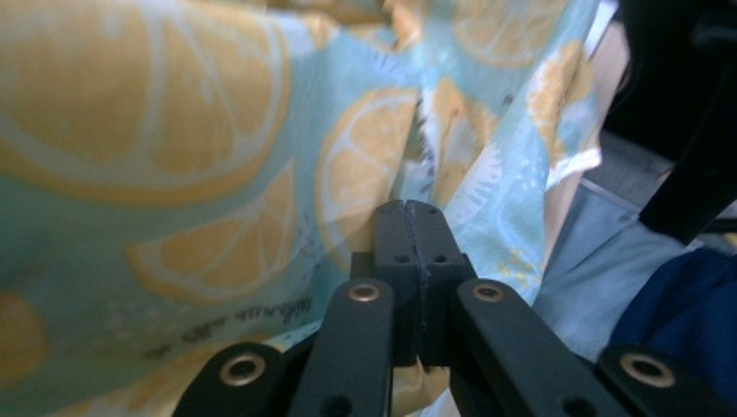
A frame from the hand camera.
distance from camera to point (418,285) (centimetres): 8
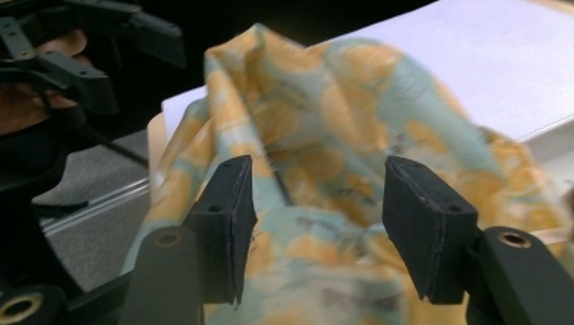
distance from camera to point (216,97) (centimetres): 20
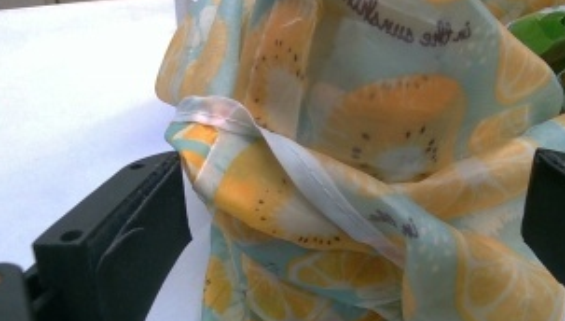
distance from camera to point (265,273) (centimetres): 15
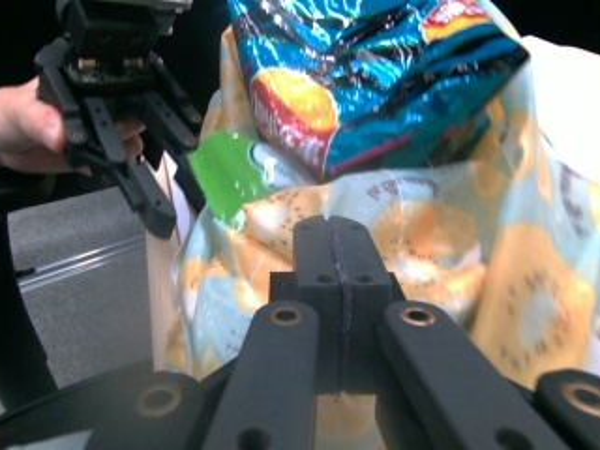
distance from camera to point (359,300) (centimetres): 8
